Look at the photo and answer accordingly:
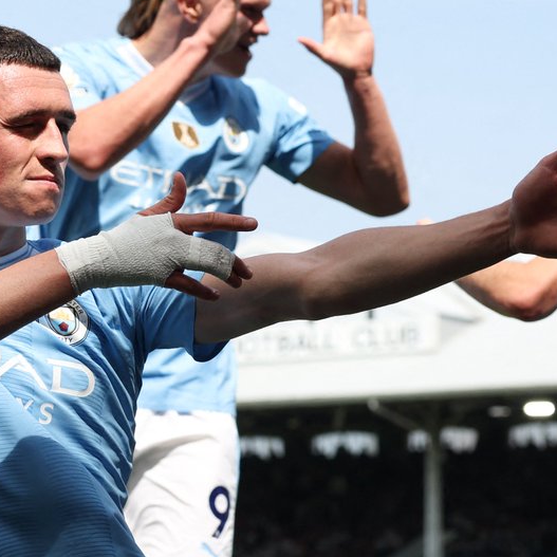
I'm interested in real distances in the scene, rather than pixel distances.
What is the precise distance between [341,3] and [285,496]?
42568 mm

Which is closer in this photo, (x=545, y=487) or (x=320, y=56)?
(x=320, y=56)

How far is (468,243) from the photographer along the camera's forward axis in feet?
10.0

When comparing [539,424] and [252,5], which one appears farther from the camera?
[539,424]

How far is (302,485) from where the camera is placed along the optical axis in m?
47.7

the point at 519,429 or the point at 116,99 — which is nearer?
the point at 116,99

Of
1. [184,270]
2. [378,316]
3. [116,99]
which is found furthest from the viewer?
[378,316]

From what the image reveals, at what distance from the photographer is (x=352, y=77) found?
18.0 feet

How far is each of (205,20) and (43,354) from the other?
1972 mm

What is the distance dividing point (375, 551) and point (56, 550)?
134 ft

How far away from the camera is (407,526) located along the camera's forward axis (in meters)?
44.4

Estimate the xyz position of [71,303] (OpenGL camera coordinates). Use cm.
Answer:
(-38, -5, -327)

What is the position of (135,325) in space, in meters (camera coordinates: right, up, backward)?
(-0.27, -0.09, -3.36)

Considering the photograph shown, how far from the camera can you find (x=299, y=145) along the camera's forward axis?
5628mm

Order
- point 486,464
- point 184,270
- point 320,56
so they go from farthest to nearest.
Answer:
point 486,464 → point 320,56 → point 184,270

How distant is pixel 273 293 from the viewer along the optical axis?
127 inches

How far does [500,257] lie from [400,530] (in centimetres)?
4163

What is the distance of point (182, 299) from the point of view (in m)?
3.32

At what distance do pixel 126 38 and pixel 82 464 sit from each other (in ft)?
8.92

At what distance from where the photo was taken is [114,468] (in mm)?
3279

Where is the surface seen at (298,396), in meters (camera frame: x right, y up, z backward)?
(0.40, -2.41, -36.65)

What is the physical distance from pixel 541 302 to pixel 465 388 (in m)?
29.8

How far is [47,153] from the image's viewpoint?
3.23 metres
